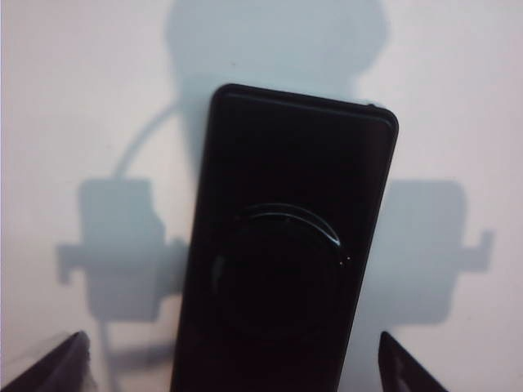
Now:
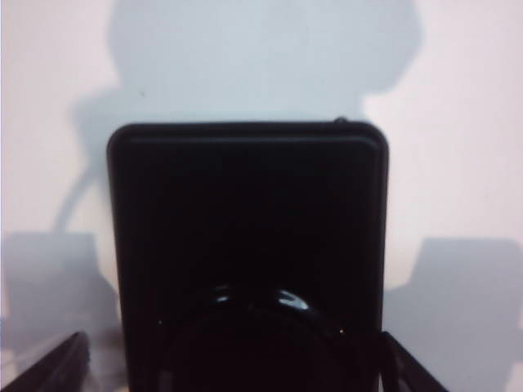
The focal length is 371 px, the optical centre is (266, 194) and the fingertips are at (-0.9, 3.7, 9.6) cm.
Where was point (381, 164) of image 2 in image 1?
[391, 140]
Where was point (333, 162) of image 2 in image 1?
[362, 133]
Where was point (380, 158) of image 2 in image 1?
[392, 135]
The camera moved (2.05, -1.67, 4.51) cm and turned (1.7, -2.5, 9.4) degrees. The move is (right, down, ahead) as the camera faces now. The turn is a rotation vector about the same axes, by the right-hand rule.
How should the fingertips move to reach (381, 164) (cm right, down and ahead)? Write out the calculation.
In image 1: (391, 140)
Lens distortion: small
Corrected for the turn = (391, 140) rotated by (-1.7, 2.5, -9.4) degrees = (399, 129)
Parallax in y = 129 - 164 = -35 px
Pixels from centre = 129 - 194 = -65 px
Depth = (focal length * move down - pixels from centre * move ahead) / parallax = (371 * (-1.67) - (-65) * 4.51) / (-35) = (-619.57 - (-293.15)) / (-35) = -326.42 / (-35) = 9.3 cm
Right of the camera = (x - centre x) * depth / focal length = (381 - 266) * 9.3 / 371 = 2.9 cm
Down from the camera = (y - centre y) * depth / focal length = (164 - 194) * 9.3 / 371 = -0.8 cm
From the fingertips = (right, down, depth) - fingertips = (2.9, -0.8, 9.3) - (-0.9, 3.7, 9.6) = (3.8, -4.5, -0.3) cm
Would the fingertips close on that exact spot? no
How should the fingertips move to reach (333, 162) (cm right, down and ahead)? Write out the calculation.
In image 1: (362, 133)
Lens distortion: small
Corrected for the turn = (362, 133) rotated by (-1.7, 2.5, -9.4) degrees = (368, 127)
Parallax in x = 368 - 333 = 35 px
Pixels from centre = 368 - 266 = 102 px
Depth = (focal length * move right - pixels from centre * move ahead) / parallax = (371 * 2.05 - 102 * 4.51) / 35 = (760.55 - 460.02) / 35 = 300.53 / 35 = 8.6 cm
Right of the camera = (x - centre x) * depth / focal length = (333 - 266) * 8.6 / 371 = 1.6 cm
Down from the camera = (y - centre y) * depth / focal length = (162 - 194) * 8.6 / 371 = -0.7 cm
From the fingertips = (right, down, depth) - fingertips = (1.6, -0.7, 8.6) - (-0.9, 3.7, 9.6) = (2.5, -4.4, -1.0) cm
Would the fingertips close on that exact spot? no
